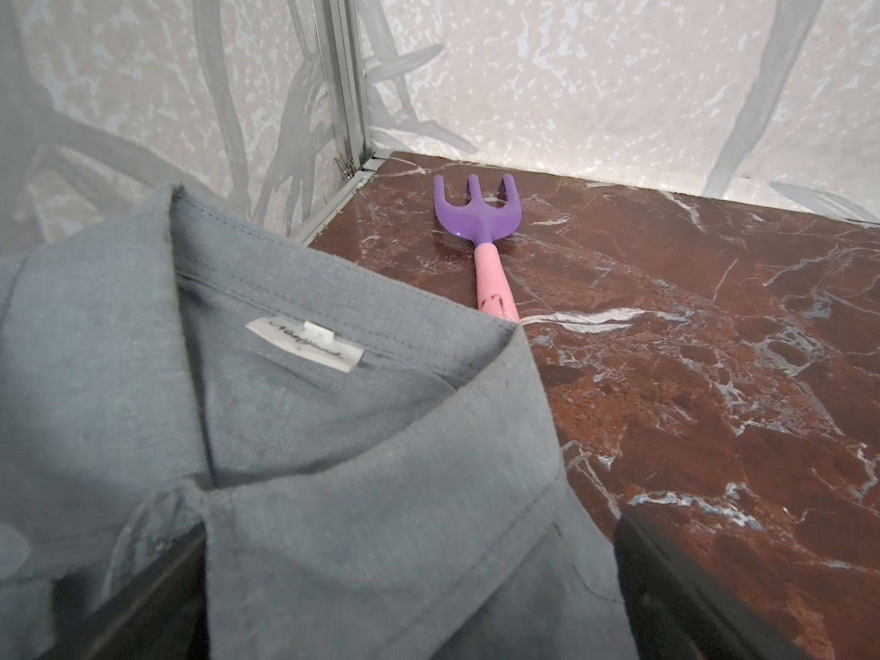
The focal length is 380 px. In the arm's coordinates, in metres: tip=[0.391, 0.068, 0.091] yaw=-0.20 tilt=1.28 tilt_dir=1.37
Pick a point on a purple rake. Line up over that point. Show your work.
Purple rake: at (478, 225)
Going straight down, the gripper lands at: (426, 619)
Offset right in the picture ≈ 0.044 m
Offset up in the picture ≈ 0.226 m
Picture right, in the arm's axes = (cos(yaw), sin(yaw)) = (cos(-0.20), sin(-0.20)) = (0.980, -0.199)
Picture up, in the arm's axes = (-sin(yaw), cos(yaw)) = (0.199, 0.980)
Move = offset right × picture right + offset up × picture up = 0.044 × (0.980, -0.199) + 0.226 × (0.199, 0.980) = (0.088, 0.213) m
New position = tip + move = (0.391, 0.068) + (0.088, 0.213) = (0.479, 0.281) m
Distance to move = √(0.088² + 0.213²) = 0.230 m
Lined up before moving (within 0.02 m)? 0.230 ≥ 0.02, so no
